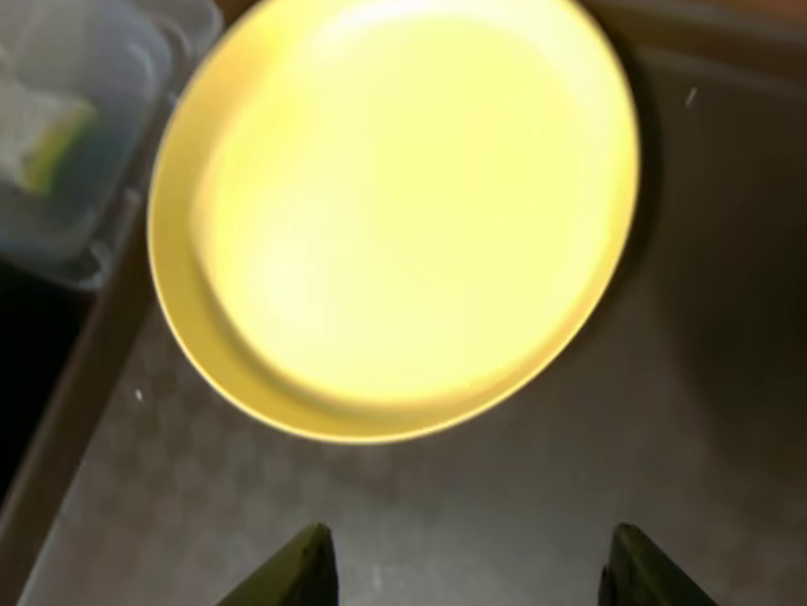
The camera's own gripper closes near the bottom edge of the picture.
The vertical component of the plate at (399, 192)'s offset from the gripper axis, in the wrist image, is 1.8 cm up.
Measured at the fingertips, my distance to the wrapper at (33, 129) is 27.5 cm.
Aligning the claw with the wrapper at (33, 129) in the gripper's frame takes 17.8 cm left and 3.9 cm up.
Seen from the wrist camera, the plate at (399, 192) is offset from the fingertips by 2.5 cm left.
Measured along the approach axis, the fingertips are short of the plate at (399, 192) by 17.9 cm.
